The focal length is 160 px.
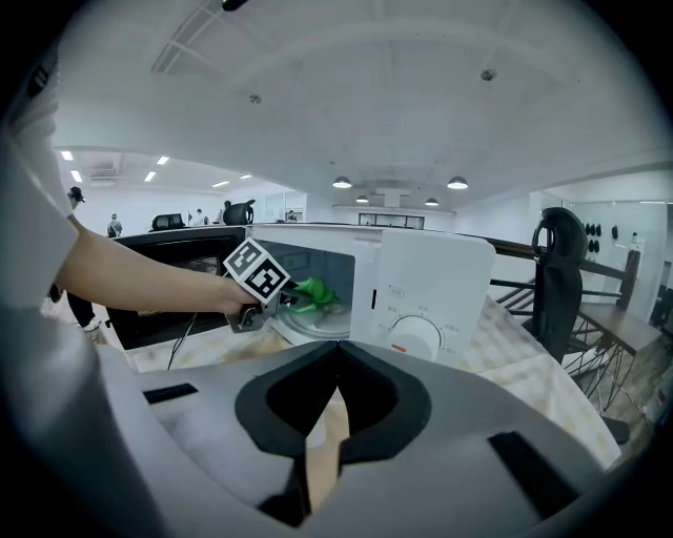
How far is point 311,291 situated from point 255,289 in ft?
0.539

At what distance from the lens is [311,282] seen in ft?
1.256

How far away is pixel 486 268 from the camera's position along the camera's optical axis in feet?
0.386

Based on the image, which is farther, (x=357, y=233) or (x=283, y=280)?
(x=283, y=280)

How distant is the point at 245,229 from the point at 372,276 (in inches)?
13.33

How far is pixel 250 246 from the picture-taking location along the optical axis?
9.64 inches

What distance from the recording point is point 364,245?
178 mm

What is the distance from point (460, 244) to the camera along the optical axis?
122 mm

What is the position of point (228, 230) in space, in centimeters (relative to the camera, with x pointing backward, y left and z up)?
(-32.9, 25.9, 7.8)

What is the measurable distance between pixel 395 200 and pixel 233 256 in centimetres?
733.8

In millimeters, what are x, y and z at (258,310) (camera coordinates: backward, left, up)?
(-262, 143, -84)

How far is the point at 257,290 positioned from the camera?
23.1 centimetres

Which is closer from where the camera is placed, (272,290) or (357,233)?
(357,233)

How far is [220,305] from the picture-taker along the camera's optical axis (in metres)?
0.220

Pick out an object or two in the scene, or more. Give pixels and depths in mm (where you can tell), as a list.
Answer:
- control panel [422, 293]
- glass plate [315, 323]
- green cloth [315, 293]: 384 mm

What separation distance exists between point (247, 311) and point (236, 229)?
20.6 centimetres

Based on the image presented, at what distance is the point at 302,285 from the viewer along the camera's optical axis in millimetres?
373

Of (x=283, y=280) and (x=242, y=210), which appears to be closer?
(x=283, y=280)
